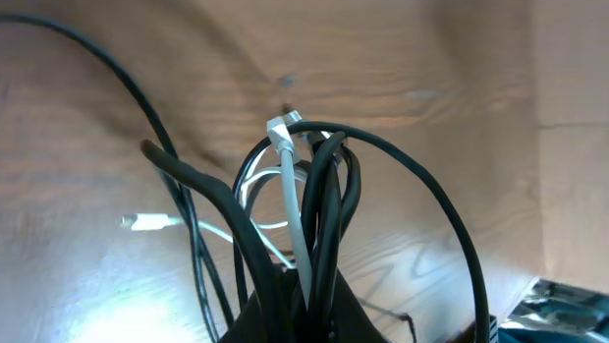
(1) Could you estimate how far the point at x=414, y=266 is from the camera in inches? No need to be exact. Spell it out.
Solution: eighteen inches
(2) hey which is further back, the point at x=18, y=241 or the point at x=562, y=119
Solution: the point at x=562, y=119
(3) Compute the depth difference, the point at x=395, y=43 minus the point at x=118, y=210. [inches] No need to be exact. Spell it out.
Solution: eight inches
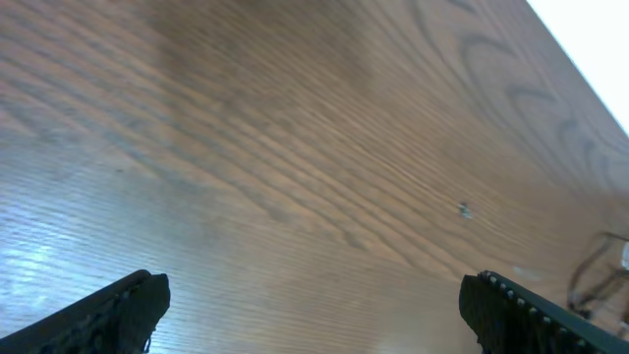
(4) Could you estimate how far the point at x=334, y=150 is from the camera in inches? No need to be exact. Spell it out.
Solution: eleven inches
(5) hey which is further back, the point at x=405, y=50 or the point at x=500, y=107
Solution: the point at x=500, y=107
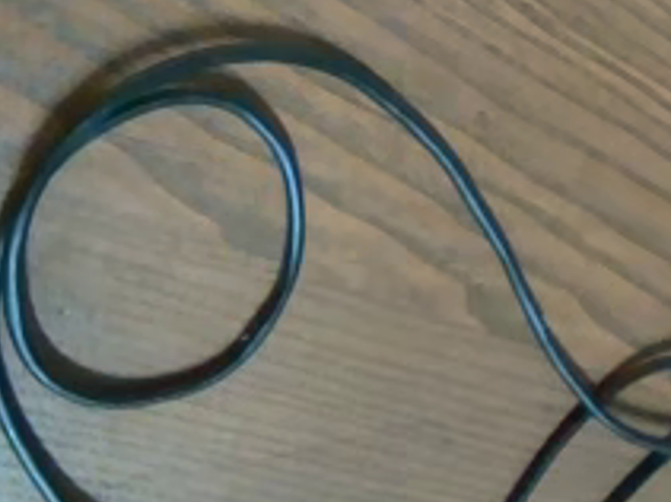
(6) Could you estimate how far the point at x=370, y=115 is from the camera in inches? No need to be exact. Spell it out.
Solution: eleven inches
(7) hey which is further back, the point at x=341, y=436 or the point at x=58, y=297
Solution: the point at x=341, y=436
